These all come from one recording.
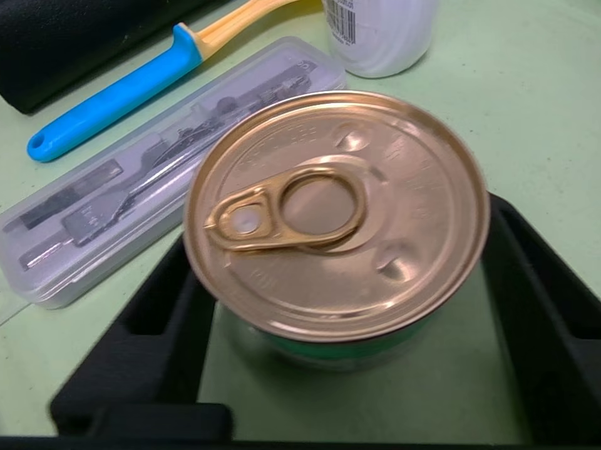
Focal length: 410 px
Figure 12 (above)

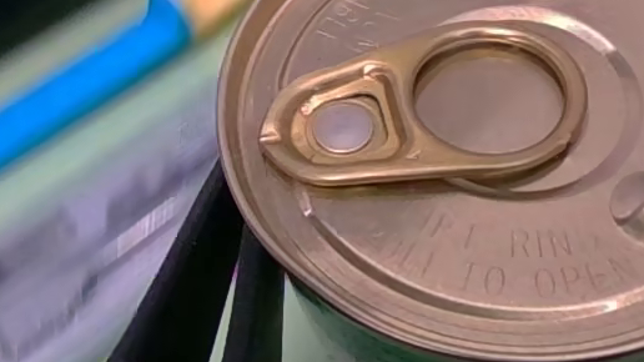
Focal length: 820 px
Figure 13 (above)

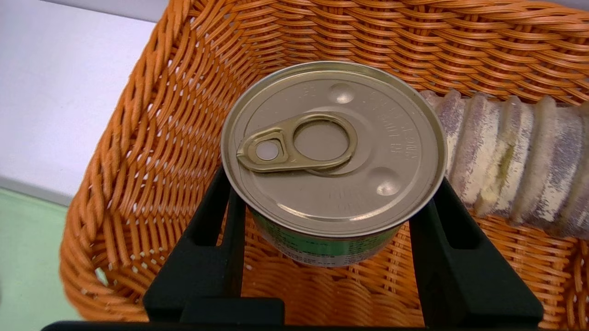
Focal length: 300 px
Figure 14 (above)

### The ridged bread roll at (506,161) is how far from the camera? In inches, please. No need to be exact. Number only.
6

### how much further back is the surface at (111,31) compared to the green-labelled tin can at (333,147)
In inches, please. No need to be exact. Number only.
6

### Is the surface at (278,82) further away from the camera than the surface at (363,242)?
yes

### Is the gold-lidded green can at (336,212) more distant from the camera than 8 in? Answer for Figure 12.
no

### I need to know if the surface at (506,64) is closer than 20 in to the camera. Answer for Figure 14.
yes

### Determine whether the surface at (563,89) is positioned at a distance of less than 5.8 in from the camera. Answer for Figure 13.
yes

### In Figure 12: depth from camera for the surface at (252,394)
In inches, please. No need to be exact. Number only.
4

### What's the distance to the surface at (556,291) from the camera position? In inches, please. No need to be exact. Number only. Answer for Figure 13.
4

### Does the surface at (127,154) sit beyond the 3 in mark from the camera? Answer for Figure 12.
yes

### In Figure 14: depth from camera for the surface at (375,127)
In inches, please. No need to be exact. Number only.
4

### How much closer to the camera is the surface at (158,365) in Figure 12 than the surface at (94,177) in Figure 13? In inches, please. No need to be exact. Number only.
5

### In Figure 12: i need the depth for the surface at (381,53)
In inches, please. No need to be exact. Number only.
6

